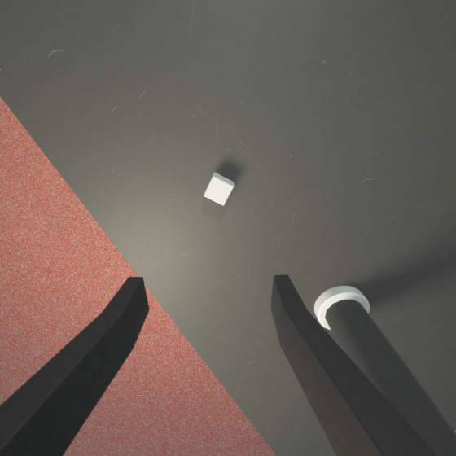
gripper pushed 30 cm where it points... still short of the block? Yes or no? -> no
What planar move lines the claw up with the block, no forward motion? Report lengths in centimetres. No need to be exact. -> 0 cm to the right and 1 cm up
Find: distance between gripper tips and point (305, 139). Report lengths in centimetres. No need to be exact. -> 25 cm
distance left right from fingers to point (409, 186)? Report lengths in centimetres. No need to be exact. -> 27 cm to the right
Estimate the straight-line distance from the gripper tips to point (448, 148). Report lengths in centimetres. No need to be exact. -> 37 cm
